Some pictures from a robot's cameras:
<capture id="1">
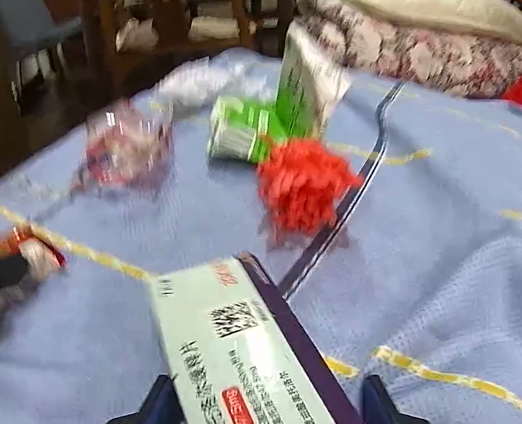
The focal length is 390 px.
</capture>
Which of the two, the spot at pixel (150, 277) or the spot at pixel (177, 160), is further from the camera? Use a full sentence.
Of the spot at pixel (150, 277) and the spot at pixel (177, 160), the more remote from the camera is the spot at pixel (177, 160).
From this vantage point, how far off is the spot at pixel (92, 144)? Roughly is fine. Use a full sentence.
Seen from the camera, the spot at pixel (92, 144) lies at a depth of 24 cm.
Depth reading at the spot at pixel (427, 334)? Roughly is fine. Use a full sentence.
The spot at pixel (427, 334) appears at a camera distance of 13 cm.
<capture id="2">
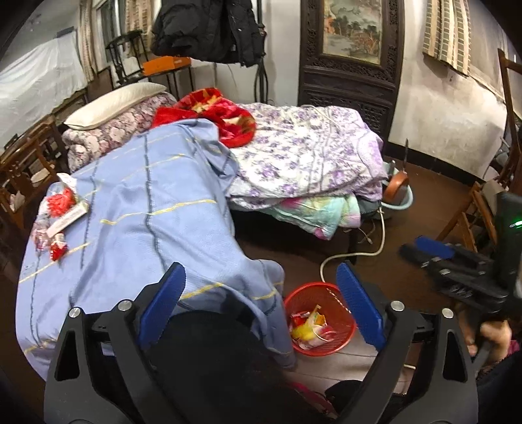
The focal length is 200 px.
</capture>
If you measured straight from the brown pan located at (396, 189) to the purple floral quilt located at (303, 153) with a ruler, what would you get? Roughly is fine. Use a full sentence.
Measured point to point, the brown pan located at (396, 189) and the purple floral quilt located at (303, 153) are 49 cm apart.
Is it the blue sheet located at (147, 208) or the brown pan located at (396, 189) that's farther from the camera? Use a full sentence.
Out of the blue sheet located at (147, 208) and the brown pan located at (396, 189), the one further from the camera is the brown pan.
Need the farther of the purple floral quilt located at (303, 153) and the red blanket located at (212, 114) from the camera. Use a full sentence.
Comparing how far the purple floral quilt located at (303, 153) and the red blanket located at (212, 114) are from the camera, the farther is the red blanket.
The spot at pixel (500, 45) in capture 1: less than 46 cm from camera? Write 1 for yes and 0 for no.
0
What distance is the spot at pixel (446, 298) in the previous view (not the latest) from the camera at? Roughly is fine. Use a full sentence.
The z-distance from the camera to the spot at pixel (446, 298) in the previous view (not the latest) is 13 cm.
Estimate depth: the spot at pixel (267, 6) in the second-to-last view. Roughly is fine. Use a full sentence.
Measured from the camera, the spot at pixel (267, 6) in the second-to-last view is 245 cm away.
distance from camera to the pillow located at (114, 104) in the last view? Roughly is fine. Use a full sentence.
Seen from the camera, the pillow located at (114, 104) in the last view lies at a depth of 83 cm.
